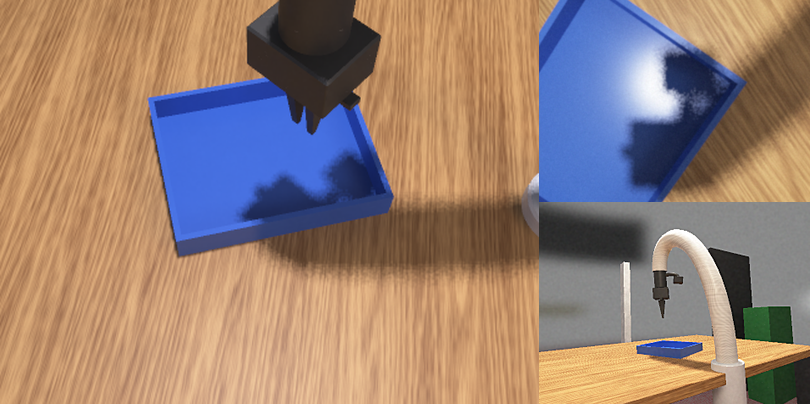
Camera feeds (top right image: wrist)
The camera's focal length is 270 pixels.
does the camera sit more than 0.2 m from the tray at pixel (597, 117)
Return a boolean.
true
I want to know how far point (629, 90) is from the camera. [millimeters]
273 mm or so.
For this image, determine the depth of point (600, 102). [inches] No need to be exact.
11 in, roughly.
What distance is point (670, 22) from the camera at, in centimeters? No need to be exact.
Maybe 27 cm.
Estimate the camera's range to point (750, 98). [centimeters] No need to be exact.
Close to 28 cm.
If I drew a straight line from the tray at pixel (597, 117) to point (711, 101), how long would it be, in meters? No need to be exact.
I'd say 0.12 m.
